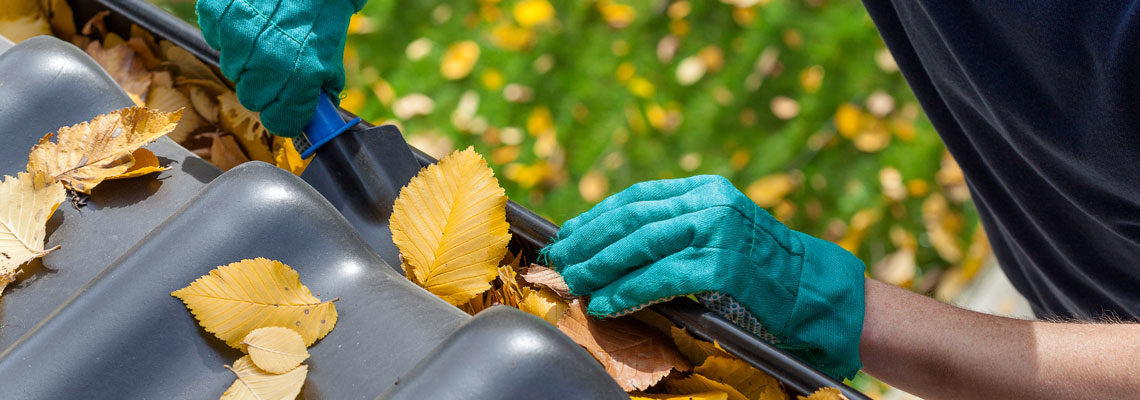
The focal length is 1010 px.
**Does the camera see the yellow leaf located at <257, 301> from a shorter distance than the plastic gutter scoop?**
Yes.

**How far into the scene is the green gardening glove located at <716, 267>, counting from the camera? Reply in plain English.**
The green gardening glove located at <716, 267> lies at roughly 61.5 cm from the camera.

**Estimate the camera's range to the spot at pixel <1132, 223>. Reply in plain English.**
The camera is separated from the spot at pixel <1132, 223> by 70.1 cm.

